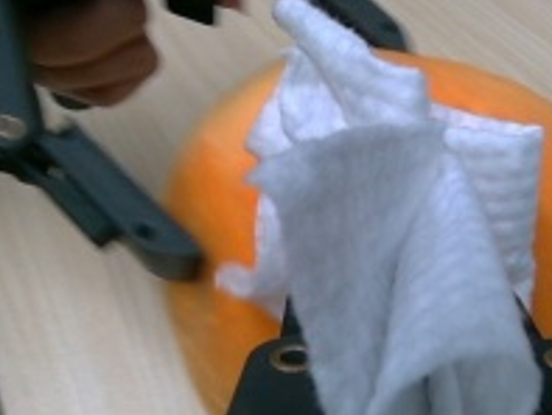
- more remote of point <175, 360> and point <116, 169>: point <175, 360>
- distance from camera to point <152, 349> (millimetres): 242
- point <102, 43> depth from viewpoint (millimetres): 199
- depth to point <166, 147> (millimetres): 317
